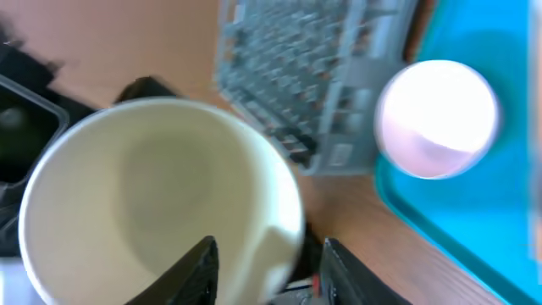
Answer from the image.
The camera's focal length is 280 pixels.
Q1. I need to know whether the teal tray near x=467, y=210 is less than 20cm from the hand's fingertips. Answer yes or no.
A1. No.

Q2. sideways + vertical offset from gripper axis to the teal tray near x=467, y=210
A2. 21.2cm to the right, 10.7cm down.

